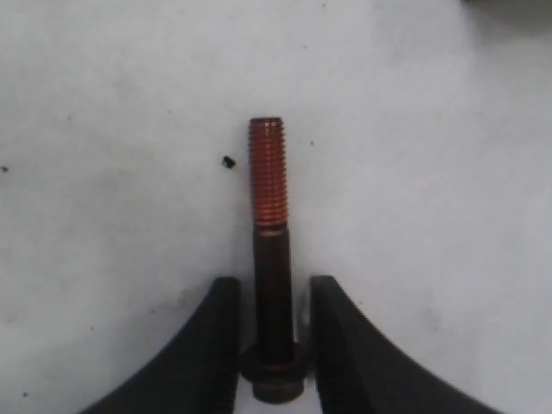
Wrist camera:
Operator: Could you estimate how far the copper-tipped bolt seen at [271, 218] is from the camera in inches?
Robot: 4.2
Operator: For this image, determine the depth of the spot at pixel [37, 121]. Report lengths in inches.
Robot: 3.6
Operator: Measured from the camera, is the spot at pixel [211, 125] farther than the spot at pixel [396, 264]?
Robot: Nope.
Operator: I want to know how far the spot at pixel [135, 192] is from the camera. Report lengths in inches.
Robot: 4.1
